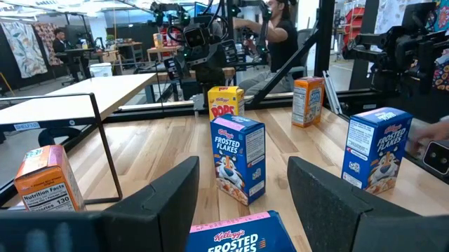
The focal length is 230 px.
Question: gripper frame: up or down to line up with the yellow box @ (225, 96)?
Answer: down

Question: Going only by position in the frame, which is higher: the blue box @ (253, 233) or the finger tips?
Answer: the finger tips

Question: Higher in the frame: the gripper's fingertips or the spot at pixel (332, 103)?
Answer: the spot at pixel (332, 103)

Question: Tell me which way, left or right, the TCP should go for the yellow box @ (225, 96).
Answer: left

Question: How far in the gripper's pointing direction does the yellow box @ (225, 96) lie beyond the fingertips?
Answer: 0.363 m

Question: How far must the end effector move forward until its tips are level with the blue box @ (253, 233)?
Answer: 0.010 m

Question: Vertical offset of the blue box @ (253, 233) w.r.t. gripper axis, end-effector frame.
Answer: down: 0.052 m

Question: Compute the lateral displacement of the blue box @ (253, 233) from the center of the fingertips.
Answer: right: 0.006 m

